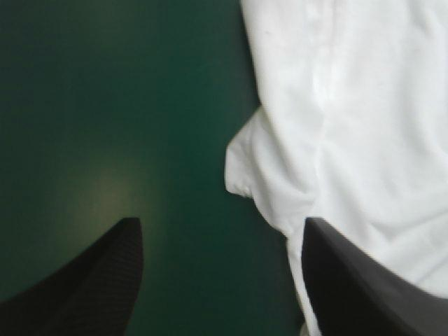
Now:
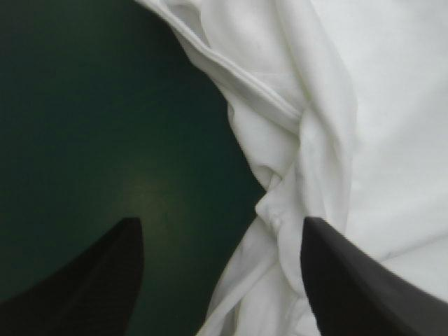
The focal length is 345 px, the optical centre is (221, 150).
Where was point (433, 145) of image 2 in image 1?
out of view
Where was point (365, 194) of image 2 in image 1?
out of view
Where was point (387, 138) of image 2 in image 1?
out of view
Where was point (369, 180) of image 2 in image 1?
out of view
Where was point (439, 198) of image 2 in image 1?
out of view
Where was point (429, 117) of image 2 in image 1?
out of view
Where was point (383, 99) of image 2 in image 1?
out of view
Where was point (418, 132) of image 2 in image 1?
out of view
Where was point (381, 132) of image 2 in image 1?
out of view
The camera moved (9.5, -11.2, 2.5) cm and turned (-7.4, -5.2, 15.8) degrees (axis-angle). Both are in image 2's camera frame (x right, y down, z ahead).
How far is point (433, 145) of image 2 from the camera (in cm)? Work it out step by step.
Match in image 1: out of view, so can't triangulate
Depth by eye ≈ 19.3 cm
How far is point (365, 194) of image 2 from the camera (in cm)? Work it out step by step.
Match in image 1: out of view, so can't triangulate
Depth by eye ≈ 19.9 cm
